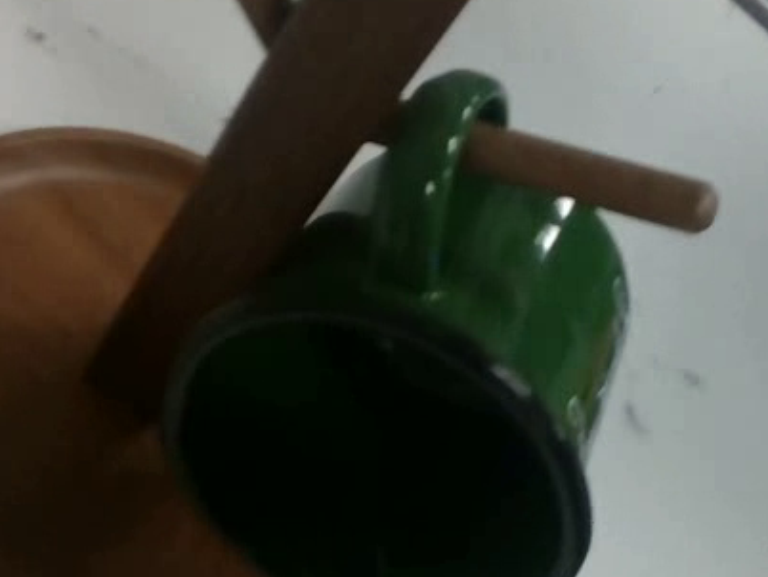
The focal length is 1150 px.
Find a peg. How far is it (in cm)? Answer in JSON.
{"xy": [614, 180], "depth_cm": 20.3}
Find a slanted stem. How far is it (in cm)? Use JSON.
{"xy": [327, 100], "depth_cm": 21.2}
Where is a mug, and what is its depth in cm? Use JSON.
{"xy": [562, 310], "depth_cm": 23.4}
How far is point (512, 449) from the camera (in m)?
0.269
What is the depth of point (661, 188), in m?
0.202
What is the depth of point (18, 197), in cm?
33.1
